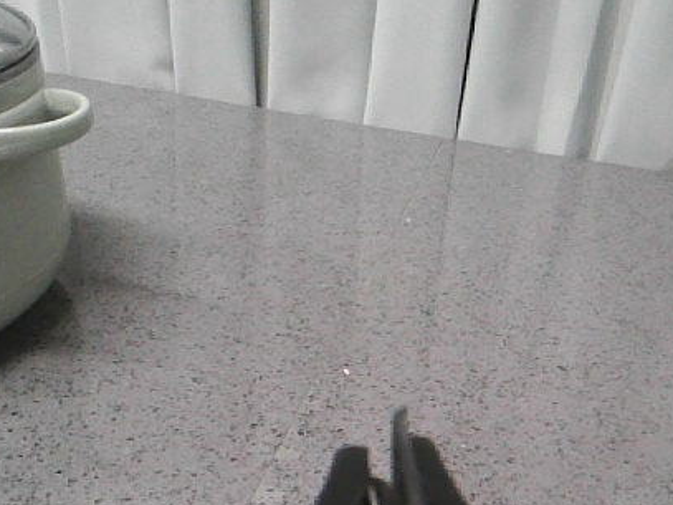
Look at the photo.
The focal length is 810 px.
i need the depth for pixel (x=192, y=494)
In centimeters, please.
33.6 centimeters
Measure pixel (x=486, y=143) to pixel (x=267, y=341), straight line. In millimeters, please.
399 millimeters
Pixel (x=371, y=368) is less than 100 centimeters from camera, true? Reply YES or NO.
YES
